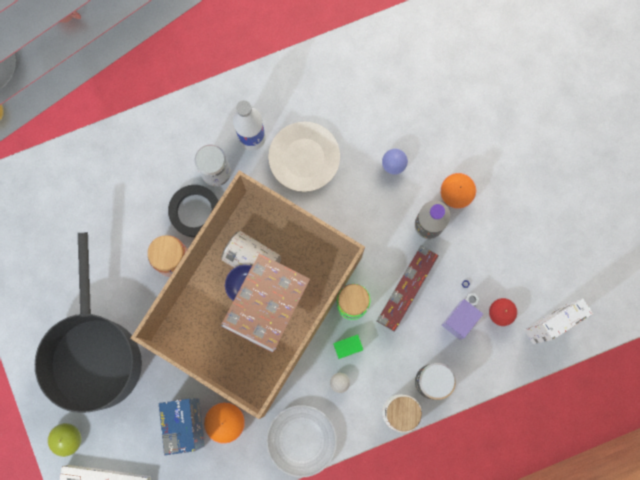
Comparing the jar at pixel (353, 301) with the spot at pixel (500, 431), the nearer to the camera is the jar at pixel (353, 301).
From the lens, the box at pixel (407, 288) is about 2.04 metres away.
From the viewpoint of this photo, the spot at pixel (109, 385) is 2.05 metres away.
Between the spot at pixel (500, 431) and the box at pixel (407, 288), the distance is 0.98 metres.
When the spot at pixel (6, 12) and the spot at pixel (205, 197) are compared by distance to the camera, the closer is the spot at pixel (205, 197).
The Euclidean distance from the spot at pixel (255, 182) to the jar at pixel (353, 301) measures 0.31 metres.
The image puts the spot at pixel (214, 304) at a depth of 2.08 metres.
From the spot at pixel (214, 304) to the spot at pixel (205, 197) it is 0.24 metres.
